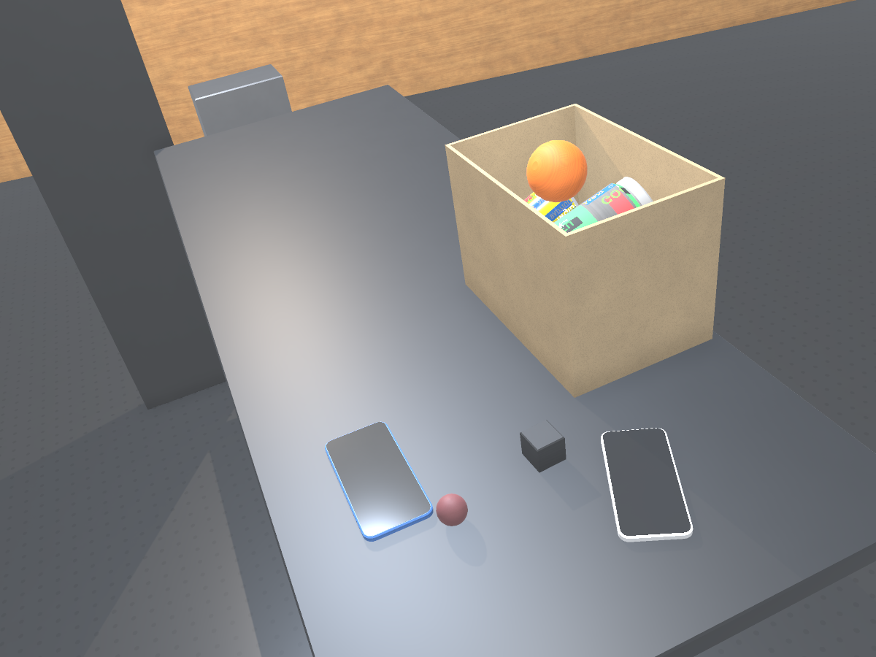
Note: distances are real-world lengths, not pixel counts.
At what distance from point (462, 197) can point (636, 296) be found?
282 mm

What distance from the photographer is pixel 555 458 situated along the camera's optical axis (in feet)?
2.719

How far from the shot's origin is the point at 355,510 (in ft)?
2.669

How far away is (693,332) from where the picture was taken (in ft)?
3.099

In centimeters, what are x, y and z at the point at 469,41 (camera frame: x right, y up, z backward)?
(15.7, 142.0, -382.8)

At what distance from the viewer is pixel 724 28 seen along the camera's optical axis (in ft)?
13.261

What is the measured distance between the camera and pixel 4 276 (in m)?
2.953

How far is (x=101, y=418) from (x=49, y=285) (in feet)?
3.041

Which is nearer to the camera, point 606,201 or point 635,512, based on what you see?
point 635,512

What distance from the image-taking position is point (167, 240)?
1.937 meters

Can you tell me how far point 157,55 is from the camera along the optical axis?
3584mm

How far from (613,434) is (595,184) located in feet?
1.310

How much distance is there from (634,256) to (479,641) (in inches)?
16.78

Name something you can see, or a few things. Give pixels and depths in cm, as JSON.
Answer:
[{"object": "block", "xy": [543, 446], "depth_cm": 81.2}]

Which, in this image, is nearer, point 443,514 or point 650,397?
point 443,514

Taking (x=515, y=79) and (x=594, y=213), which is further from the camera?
(x=515, y=79)

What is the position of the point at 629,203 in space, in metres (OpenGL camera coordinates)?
(0.216, 0.141, -0.871)

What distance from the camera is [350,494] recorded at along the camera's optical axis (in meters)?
0.833
